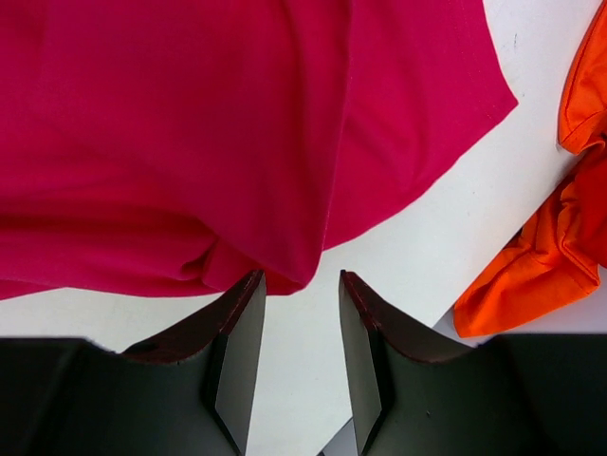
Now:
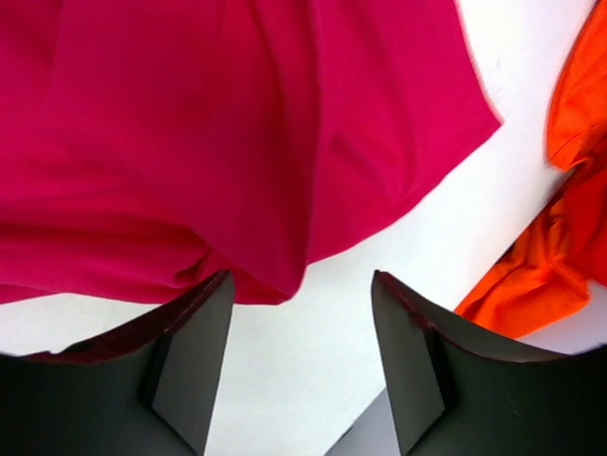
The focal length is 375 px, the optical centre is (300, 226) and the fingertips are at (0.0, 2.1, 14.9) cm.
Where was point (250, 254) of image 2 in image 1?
[264, 242]
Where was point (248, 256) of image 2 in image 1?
[261, 245]
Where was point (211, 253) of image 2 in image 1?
[218, 243]
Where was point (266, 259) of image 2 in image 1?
[281, 247]
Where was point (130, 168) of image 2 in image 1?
[134, 155]
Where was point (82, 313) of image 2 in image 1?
[84, 307]
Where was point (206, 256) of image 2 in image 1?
[213, 246]
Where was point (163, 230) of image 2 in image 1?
[168, 220]
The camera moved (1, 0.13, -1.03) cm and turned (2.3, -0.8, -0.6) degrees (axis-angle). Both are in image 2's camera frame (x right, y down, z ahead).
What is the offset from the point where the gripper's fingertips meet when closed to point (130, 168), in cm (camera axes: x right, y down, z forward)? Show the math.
Same point in image 1: (134, 155)
Lens distortion: small
Corrected for the turn = (134, 155) rotated by (-2.3, 0.8, 0.6) degrees = (142, 169)
Disparity in x = 142 - 130 = 12 px
Pixels from centre = 142 - 300 = -158 px
Depth = (focal length * move right - pixels from centre * move ahead) / disparity = (375 * 1 - (-158) * (-1.03)) / 12 = (375 - 162.74) / 12 = 212.26 / 12 = 17.7 cm
Right of the camera = (x - centre x) * depth / focal length = (130 - 300) * 17.7 / 375 = -8.0 cm
Down from the camera = (y - centre y) * depth / focal length = (168 - 226) * 17.7 / 375 = -2.7 cm
From the fingertips = (right, down, depth) - fingertips = (-8.0, -2.7, 17.7) - (0.0, 2.1, 14.9) = (-8.0, -4.8, 2.8) cm
Between the fingers? no
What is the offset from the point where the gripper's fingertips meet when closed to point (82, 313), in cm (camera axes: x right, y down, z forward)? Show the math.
Same point in image 1: (84, 307)
Lens distortion: small
Corrected for the turn = (84, 307) rotated by (-2.3, 0.8, 0.6) degrees = (88, 320)
Disparity in y = 320 - 313 = 7 px, too small to triangulate
Depth ≈ 22.4 cm
Right of the camera ≈ -13.2 cm
Down from the camera ≈ 5.2 cm
From the fingertips = (right, down, depth) - fingertips = (-13.2, 5.2, 22.4) - (0.0, 2.1, 14.9) = (-13.2, 3.1, 7.5) cm
Between the fingers? no
